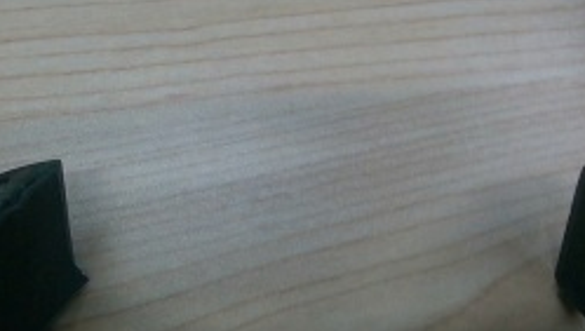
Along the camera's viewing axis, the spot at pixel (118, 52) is 11.7 cm out.
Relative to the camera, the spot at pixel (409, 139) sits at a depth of 11.1 cm.
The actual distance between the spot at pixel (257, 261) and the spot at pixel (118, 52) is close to 5.9 cm.
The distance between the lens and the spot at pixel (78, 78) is 11.3 cm.
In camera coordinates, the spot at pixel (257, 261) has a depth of 9.9 cm.
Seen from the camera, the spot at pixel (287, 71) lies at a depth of 11.7 cm.
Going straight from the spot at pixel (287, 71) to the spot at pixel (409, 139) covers 3.1 cm.
